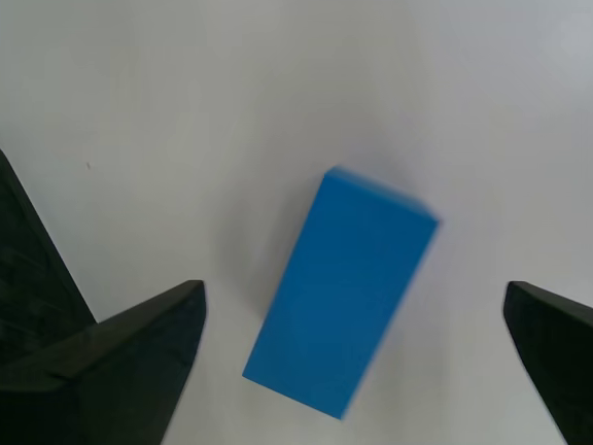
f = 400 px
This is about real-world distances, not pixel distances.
How far apart, point to point, are pixel (451, 383) and pixel (412, 306)? 39 mm
From the camera's point of view, is pixel (576, 131) or pixel (63, 317) farther away? Pixel (63, 317)
Give me the range from the camera to pixel (102, 281). 180 mm
How far off is pixel (451, 383) from whoever took this picture? 166 mm
In this picture, how far from the camera is pixel (465, 178)? 150 mm
Checking: how far is pixel (63, 317) from pixel (102, 281)? 20 mm
distance from camera to pixel (412, 306)? 162 mm
